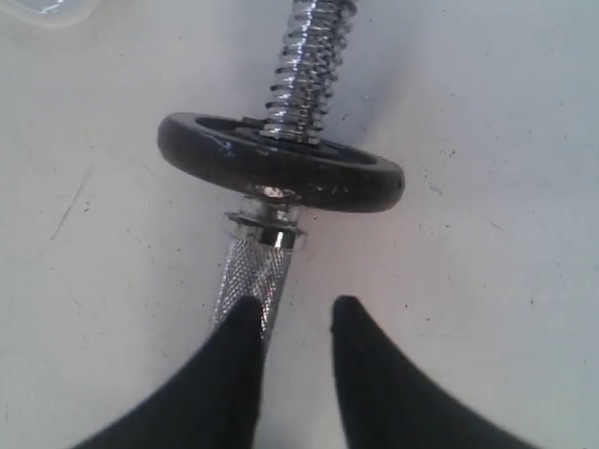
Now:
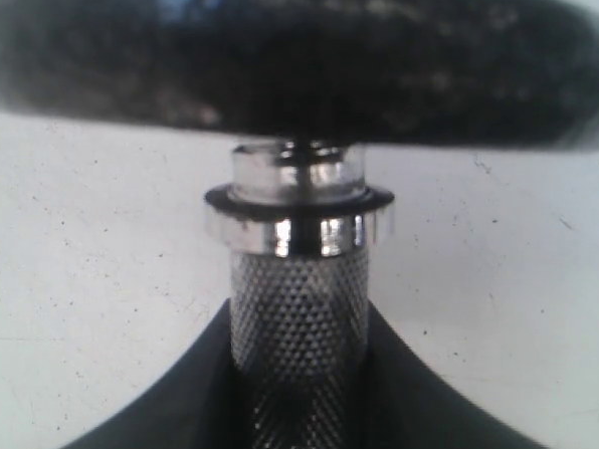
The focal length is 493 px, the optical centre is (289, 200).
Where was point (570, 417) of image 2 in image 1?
[505, 359]
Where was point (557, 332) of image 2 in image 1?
[492, 301]
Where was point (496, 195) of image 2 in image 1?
[445, 207]
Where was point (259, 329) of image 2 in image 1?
moved
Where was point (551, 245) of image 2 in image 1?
[484, 240]
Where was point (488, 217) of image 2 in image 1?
[440, 223]
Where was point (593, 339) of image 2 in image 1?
[517, 303]
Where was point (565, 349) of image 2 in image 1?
[498, 311]
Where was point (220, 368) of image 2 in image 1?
on the gripper
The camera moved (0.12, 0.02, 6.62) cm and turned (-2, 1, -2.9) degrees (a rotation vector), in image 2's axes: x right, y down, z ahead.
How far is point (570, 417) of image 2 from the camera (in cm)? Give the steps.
Match in image 1: (505, 359)
Lens distortion: small
With the camera's turn undone = (505, 359) rotated by (2, -1, 2.9) degrees = (485, 349)
Parallax in x = 485 - 570 = -85 px
Pixels from centre = 485 - 289 = 196 px
Depth = (focal length * move right - pixels from centre * move ahead) / parallax = (493 * 0.12 - 196 * 6.62) / (-85) = (59.16 - 1297.52) / (-85) = -1238.36 / (-85) = 14.6 cm
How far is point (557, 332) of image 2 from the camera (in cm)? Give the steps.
Match in image 1: (492, 301)
Lens distortion: small
With the camera's turn undone = (492, 301) rotated by (2, -1, 2.9) degrees = (476, 292)
Parallax in x = 476 - 557 = -81 px
Pixels from centre = 476 - 289 = 187 px
Depth = (focal length * move right - pixels from centre * move ahead) / parallax = (493 * 0.12 - 187 * 6.62) / (-81) = (59.16 - 1237.94) / (-81) = -1178.78 / (-81) = 14.6 cm
